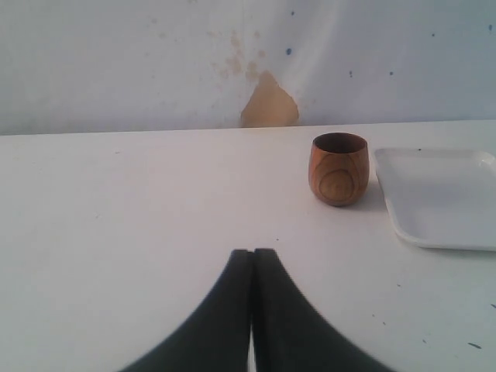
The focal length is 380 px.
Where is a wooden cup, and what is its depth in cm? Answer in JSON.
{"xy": [339, 168], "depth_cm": 45.3}
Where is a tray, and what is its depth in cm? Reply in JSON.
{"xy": [442, 201], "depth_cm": 47.9}
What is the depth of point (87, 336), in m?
0.323
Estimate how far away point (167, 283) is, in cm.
37.4
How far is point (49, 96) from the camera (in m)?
0.741
